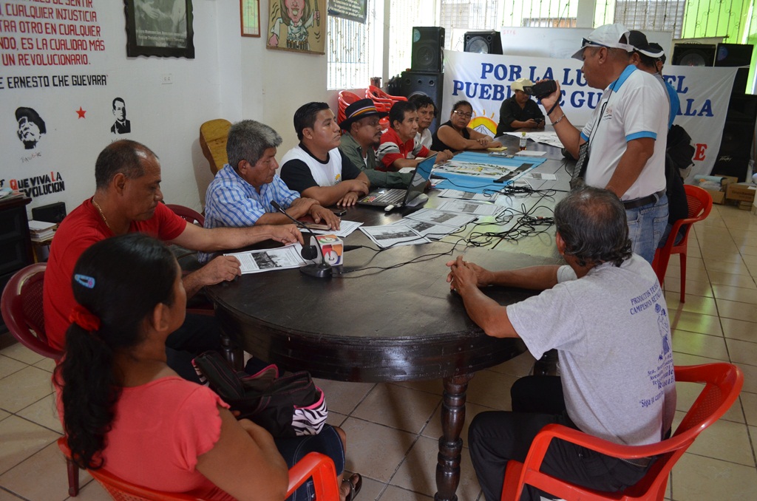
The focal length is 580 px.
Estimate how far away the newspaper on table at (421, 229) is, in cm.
244.1
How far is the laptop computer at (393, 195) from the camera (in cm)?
291.2
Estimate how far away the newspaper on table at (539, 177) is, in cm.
373.6
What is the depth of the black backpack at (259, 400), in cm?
138.0
